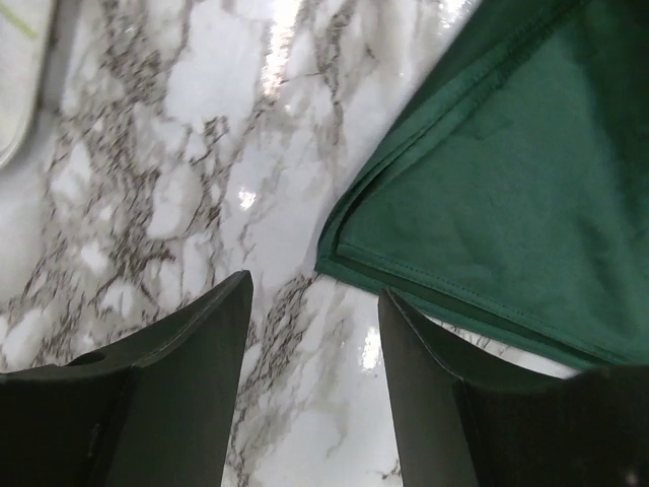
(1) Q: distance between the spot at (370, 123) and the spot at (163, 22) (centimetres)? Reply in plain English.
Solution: The segment joining the spot at (370, 123) and the spot at (163, 22) has a length of 10.9 cm.
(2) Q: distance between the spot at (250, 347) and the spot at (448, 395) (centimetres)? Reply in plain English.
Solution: The segment joining the spot at (250, 347) and the spot at (448, 395) has a length of 16.6 cm.
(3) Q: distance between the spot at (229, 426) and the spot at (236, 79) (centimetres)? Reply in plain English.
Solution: The segment joining the spot at (229, 426) and the spot at (236, 79) has a length of 15.4 cm.
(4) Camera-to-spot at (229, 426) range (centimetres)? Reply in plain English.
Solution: The spot at (229, 426) has a depth from the camera of 12.5 cm.
